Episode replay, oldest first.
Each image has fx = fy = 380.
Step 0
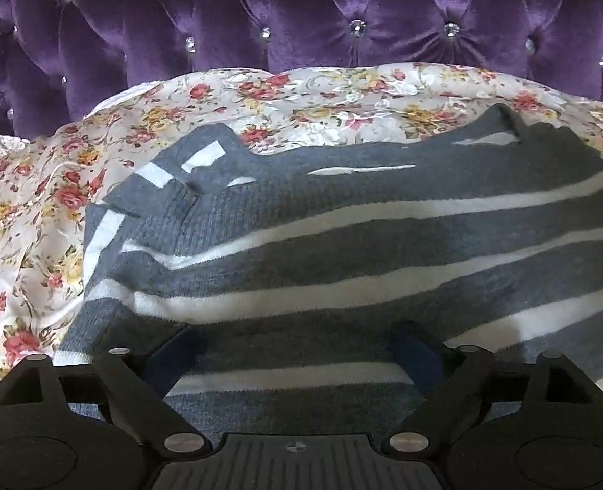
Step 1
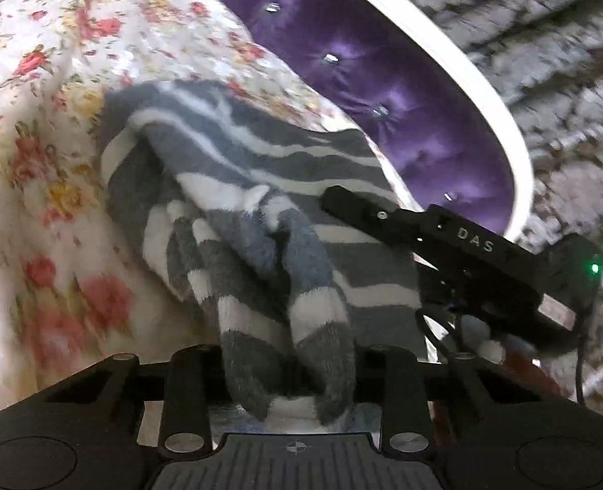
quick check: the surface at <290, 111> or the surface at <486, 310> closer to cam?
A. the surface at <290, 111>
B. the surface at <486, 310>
B
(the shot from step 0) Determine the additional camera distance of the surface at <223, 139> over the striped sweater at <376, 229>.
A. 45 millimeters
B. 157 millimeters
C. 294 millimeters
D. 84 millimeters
D
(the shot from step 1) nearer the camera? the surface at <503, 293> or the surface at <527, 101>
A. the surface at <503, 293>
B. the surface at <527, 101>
A
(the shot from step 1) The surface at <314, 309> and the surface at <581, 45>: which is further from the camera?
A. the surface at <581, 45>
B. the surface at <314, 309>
A
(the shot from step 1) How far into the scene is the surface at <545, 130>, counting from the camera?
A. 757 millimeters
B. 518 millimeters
B
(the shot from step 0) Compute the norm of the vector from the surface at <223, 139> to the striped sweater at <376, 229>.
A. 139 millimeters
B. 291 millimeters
A
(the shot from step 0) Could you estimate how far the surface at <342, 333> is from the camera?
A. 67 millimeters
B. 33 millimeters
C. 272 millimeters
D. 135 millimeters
D
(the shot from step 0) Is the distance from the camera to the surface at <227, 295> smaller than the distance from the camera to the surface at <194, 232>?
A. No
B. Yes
B
